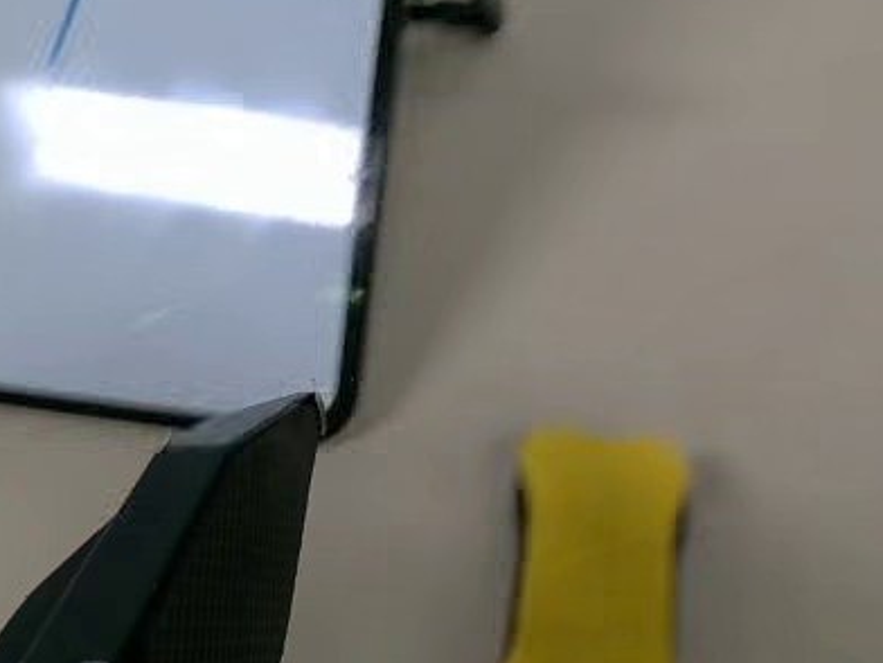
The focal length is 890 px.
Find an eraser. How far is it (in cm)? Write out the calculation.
Position in the image: (595, 616)
Endpoints: (514, 603), (677, 625)
Size in the image = √((677 − 514)² + (625 − 603)²) = 164 px
Real size ≈ 3.2 cm
Distance from the camera = focal length × real size ÷ size in the image = 890 × 3.2 ÷ 164 = 17.4 cm
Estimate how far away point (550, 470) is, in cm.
18.7
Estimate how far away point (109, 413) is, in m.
0.20
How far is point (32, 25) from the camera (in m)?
0.21
